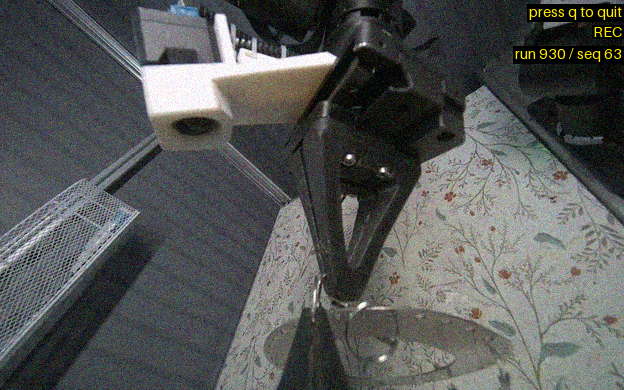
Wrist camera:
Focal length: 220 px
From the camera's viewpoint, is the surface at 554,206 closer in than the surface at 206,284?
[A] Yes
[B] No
A
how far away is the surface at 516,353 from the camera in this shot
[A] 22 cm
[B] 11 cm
A
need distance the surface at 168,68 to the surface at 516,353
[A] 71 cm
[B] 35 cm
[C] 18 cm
B
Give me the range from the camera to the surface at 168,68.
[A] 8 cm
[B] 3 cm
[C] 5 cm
A
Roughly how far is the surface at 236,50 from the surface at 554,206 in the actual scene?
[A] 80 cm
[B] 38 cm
B
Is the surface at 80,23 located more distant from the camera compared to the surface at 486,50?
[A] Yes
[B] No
A
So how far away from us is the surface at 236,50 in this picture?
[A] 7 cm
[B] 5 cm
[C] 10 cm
C
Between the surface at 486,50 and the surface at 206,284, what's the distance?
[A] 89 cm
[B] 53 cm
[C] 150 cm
A
